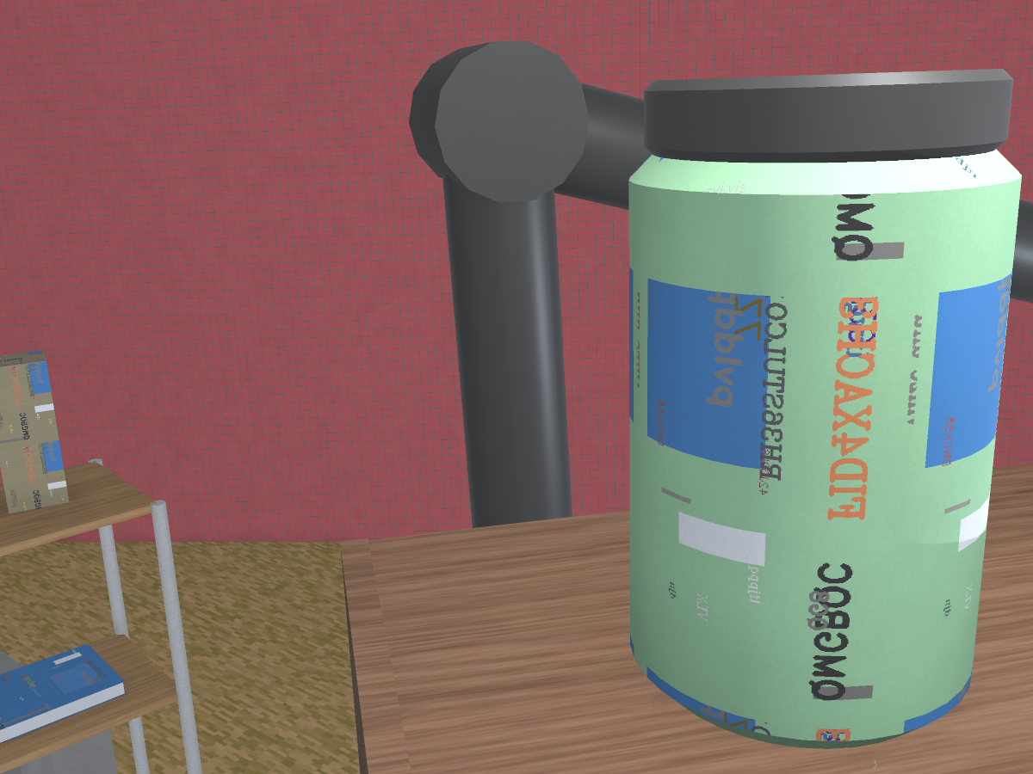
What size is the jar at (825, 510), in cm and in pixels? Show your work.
Real size ~ 13.1 cm
Endpoints: (825, 75), (825, 748)
Size in the image = 748 - 75 = 673 px
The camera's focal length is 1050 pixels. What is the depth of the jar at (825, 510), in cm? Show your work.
Distance from the camera = focal length * real size / size in the image = 1050 * 13.1 / 673 = 20.4 cm
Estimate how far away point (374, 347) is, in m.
3.662
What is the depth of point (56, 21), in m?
3.428
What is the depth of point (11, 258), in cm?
366.5
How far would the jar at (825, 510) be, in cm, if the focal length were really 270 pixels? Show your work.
Distance from the camera = focal length * real size / size in the image = 270 * 13.1 / 673 = 5.3 cm
